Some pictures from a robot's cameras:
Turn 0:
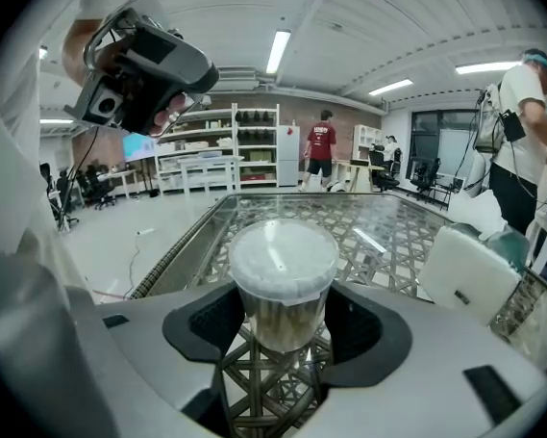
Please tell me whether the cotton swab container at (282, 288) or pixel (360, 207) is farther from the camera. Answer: That's pixel (360, 207).
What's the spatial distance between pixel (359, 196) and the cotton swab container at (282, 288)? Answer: Somewhere around 485 mm.
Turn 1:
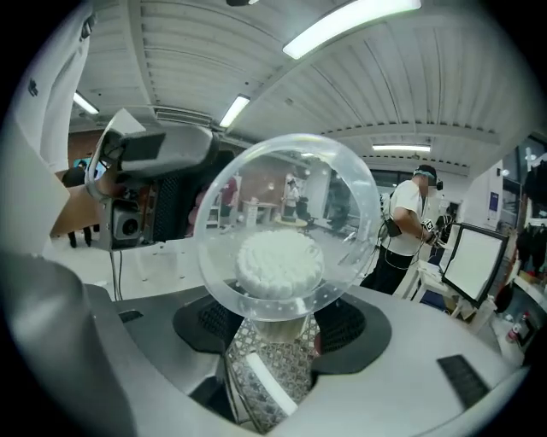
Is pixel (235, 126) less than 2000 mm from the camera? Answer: Nope
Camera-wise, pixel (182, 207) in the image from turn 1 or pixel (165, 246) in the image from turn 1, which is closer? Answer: Pixel (182, 207) in the image from turn 1 is closer.
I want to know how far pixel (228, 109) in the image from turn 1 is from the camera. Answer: Somewhere near 1739 mm.
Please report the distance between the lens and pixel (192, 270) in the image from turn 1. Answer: Estimated at 1507 mm.
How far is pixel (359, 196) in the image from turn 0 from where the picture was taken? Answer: Around 437 mm.
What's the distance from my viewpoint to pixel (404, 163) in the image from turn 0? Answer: 3276 mm or so.
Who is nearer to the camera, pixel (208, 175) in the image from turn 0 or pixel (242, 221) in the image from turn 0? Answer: The closer one is pixel (242, 221) in the image from turn 0.
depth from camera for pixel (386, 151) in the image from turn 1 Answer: Depth: 2779 mm.
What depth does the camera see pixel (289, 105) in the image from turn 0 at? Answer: I'd say 3211 mm.
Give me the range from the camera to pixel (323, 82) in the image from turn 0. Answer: 2704 mm from the camera.
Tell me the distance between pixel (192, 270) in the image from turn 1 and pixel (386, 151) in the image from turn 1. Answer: Roughly 5078 mm in a straight line.
